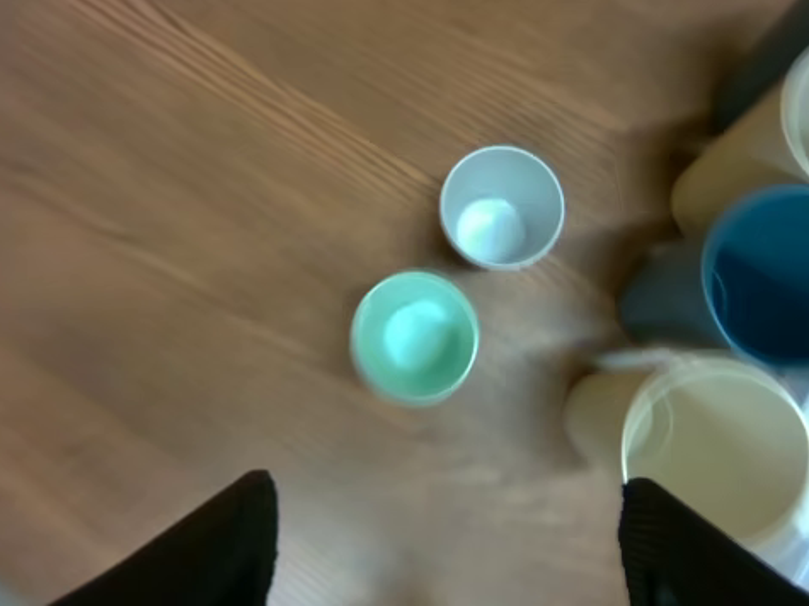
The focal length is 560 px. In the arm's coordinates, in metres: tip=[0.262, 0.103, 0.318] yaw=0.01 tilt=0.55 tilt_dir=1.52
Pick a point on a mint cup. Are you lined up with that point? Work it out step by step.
Mint cup: pixel (414, 334)
Where the gripper would land: (437, 395)
Offset right in the picture: about -0.017 m
Offset up in the picture: about 0.039 m
Picture right, in the arm's axes = (cos(yaw), sin(yaw)) = (cos(0.01), sin(0.01)) = (1.000, 0.010)
Picture up, in the arm's axes = (-sin(yaw), cos(yaw)) = (-0.010, 1.000)
Move = offset right * picture right + offset up * picture up = -0.017 * (1.000, 0.010) + 0.039 * (-0.010, 1.000) = (-0.017, 0.039) m
Target = tip + move = (0.262, 0.103) + (-0.017, 0.039) = (0.245, 0.142) m
Distance to move = sqrt((-0.017)^2 + 0.039^2) = 0.043 m
Lined up (within 0.02 m)? 0.043 >= 0.02, so no
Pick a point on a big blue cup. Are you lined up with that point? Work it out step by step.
Big blue cup: pixel (770, 288)
Where the gripper would land: (437, 395)
Offset right in the picture: about 0.210 m
Offset up in the picture: about 0.066 m
Picture right, in the arm's axes = (cos(yaw), sin(yaw)) = (cos(0.01), sin(0.01)) = (1.000, 0.010)
Picture up, in the arm's axes = (-sin(yaw), cos(yaw)) = (-0.010, 1.000)
Move = offset right * picture right + offset up * picture up = 0.210 * (1.000, 0.010) + 0.066 * (-0.010, 1.000) = (0.209, 0.068) m
Target = tip + move = (0.262, 0.103) + (0.209, 0.068) = (0.471, 0.171) m
Distance to move = sqrt(0.209^2 + 0.068^2) = 0.220 m
Lined up (within 0.02 m)? 0.220 >= 0.02, so no
